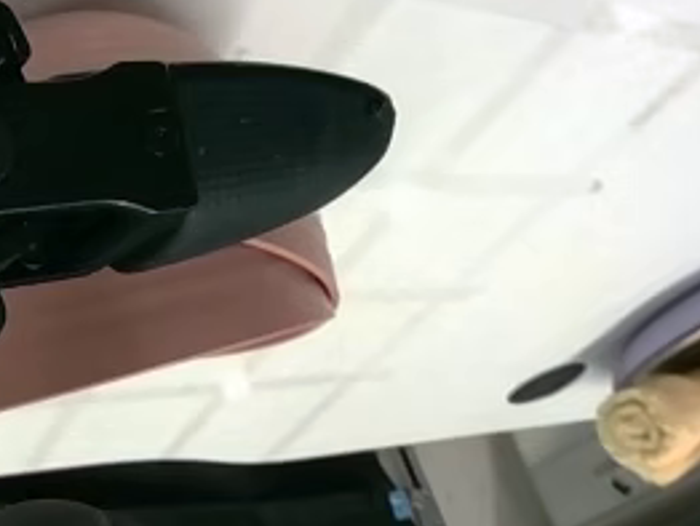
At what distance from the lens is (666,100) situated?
49.3cm

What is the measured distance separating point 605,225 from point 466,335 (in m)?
0.110

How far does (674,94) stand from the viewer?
0.491 metres

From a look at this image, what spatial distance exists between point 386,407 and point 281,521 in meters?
0.365

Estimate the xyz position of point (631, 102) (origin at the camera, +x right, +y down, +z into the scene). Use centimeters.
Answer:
(11.9, -6.7, 48.2)

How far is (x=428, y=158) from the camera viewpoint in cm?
45.1

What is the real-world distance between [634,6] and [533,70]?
4.1 centimetres

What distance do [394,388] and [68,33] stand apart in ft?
1.448

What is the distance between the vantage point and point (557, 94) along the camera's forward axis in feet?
1.474

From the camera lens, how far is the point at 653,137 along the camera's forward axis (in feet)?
1.704

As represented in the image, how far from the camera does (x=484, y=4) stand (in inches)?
14.86

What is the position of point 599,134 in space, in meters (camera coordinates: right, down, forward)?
(0.108, -0.055, 0.495)

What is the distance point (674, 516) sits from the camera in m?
1.844

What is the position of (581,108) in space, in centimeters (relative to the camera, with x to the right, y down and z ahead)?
(9.5, -6.3, 46.9)

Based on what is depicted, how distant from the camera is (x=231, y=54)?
0.344m

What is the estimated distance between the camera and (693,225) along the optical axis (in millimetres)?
639

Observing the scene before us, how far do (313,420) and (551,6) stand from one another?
0.353 m
